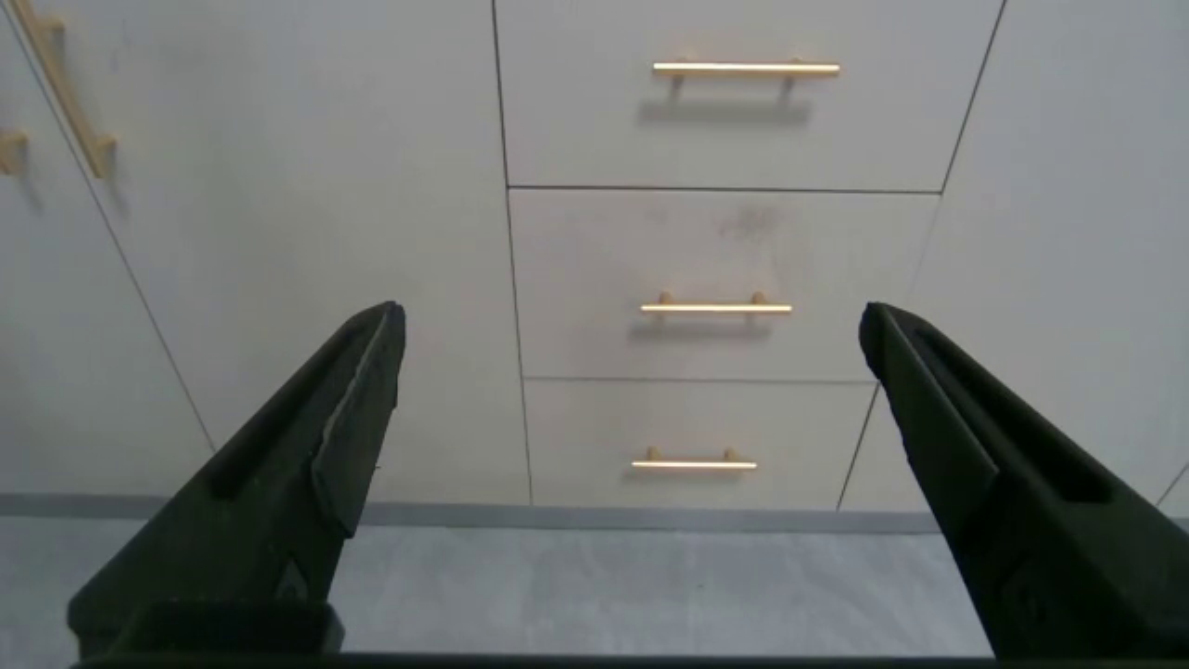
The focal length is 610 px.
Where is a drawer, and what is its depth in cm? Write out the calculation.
Position in the image: (608, 127)
Endpoints: (504, 95), (970, 95)
Size in the image = 970 - 504 = 466 px
Actual size ~ 41.8 cm
Distance = focal length * actual size / size in the image = 610 * 41.8 / 466 = 54.7 cm
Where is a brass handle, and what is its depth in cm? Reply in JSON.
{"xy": [97, 145], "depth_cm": 55.5}
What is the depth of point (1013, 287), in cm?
65.5
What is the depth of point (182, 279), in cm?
64.0
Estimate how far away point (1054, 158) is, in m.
0.577
